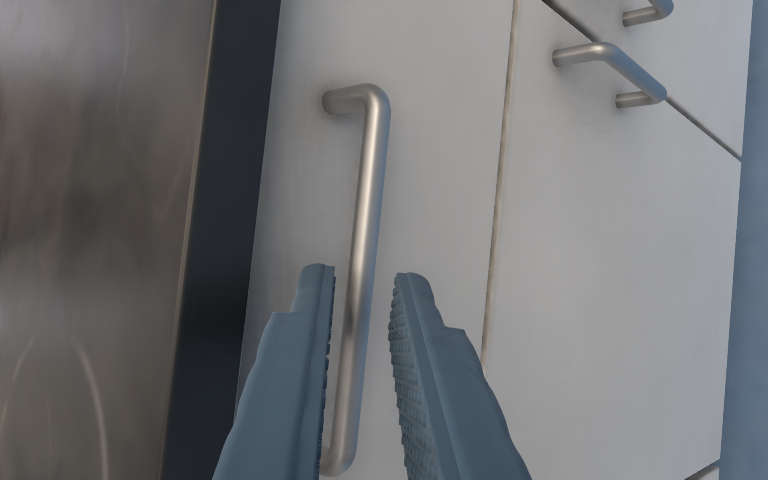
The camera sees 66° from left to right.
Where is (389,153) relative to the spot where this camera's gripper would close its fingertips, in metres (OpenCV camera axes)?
(0.010, -0.061, 0.063)

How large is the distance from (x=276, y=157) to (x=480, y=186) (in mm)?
136

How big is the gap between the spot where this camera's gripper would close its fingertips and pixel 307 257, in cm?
4.1

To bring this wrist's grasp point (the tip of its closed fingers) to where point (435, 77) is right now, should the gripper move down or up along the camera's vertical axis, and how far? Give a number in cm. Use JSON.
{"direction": "up", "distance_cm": 10.1}

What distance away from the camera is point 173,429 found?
178mm

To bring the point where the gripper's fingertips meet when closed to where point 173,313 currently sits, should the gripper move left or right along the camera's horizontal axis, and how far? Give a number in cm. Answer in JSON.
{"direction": "left", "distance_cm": 5.6}

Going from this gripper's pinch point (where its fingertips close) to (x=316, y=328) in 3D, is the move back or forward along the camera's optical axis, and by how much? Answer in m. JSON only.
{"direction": "back", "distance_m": 0.055}

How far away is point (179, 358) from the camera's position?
0.585 feet

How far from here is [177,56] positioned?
195mm

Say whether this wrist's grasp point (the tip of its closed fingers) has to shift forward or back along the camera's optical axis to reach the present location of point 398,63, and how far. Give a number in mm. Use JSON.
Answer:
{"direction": "forward", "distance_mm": 65}

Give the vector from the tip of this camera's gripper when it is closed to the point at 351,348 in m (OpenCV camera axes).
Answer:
(-0.004, 0.018, 0.008)

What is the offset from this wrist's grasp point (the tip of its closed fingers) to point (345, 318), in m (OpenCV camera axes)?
(-0.006, 0.008, 0.010)

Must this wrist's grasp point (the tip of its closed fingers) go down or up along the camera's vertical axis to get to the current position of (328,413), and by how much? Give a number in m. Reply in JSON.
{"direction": "down", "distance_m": 0.052}

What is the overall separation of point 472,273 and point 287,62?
6.03 inches

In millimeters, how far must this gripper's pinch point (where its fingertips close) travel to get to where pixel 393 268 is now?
70

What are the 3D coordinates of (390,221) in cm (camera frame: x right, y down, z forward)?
(0.3, -0.8, 27.3)

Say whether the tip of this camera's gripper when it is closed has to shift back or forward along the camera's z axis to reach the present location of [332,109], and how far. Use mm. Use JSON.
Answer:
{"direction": "forward", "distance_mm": 31}

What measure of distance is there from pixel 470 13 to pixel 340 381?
204mm

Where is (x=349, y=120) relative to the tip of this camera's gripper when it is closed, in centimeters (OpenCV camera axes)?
(-0.7, -7.2, 4.5)

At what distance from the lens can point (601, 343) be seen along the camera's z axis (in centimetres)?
44.8
